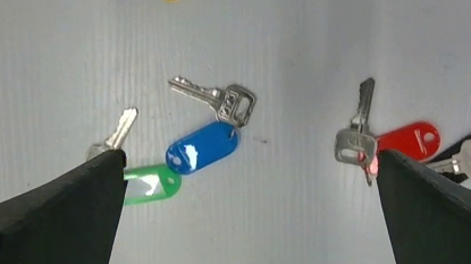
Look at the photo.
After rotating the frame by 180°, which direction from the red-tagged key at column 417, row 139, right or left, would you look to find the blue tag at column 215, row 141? Right.
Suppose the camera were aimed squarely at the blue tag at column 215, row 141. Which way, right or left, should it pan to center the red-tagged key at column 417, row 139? Right.
